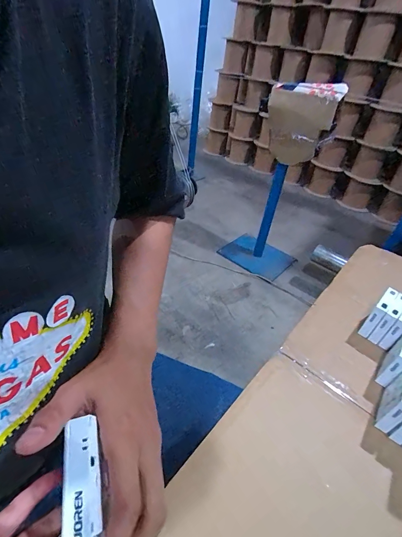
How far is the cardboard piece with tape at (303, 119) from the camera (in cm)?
153.0
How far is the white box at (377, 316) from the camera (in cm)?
64.2
